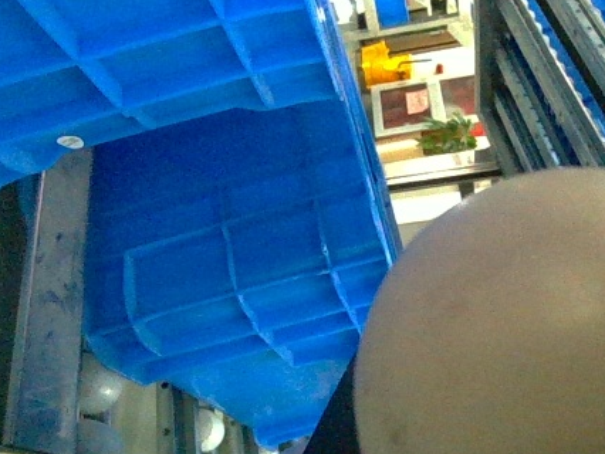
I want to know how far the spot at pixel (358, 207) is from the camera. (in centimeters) 32.3 centimeters
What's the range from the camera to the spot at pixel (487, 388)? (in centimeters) 6.1 centimeters
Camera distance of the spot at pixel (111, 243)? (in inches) 13.8 inches
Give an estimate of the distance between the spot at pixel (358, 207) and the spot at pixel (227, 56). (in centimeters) 13.8 centimeters
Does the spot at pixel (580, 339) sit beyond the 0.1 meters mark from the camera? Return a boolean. false
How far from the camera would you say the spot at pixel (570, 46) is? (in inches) 35.9 inches
